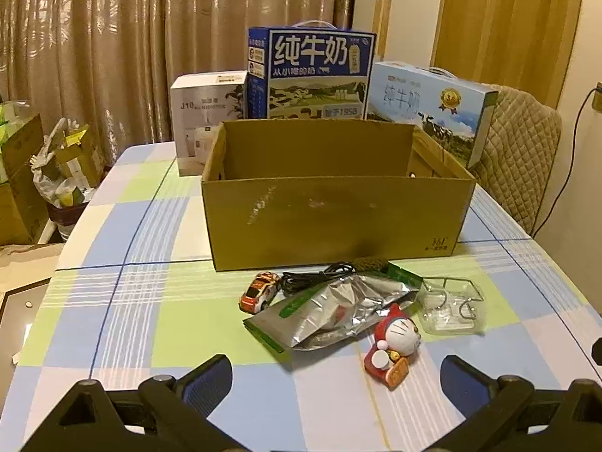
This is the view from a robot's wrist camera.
farther item, the blue milk carton seen at (x=304, y=73) vs the figurine seen at (x=396, y=333) - The blue milk carton
3D distance between the cardboard box seen at (x=293, y=192) and the little car seen at (x=262, y=290) - 5 in
longest extent of the figurine seen at (x=396, y=333) - 3 in
nearer item, the cardboard box seen at (x=293, y=192) vs the white box seen at (x=203, y=100) - The cardboard box
